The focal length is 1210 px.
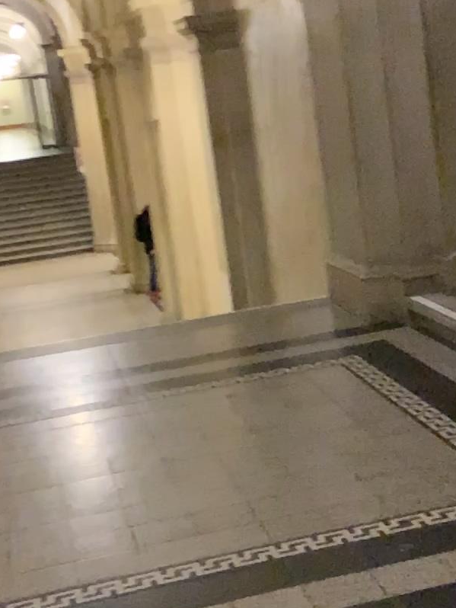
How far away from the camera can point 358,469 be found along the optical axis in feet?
14.1

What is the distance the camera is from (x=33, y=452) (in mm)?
4952

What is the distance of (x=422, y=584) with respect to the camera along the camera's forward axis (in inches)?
131

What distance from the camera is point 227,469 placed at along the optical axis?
14.7ft
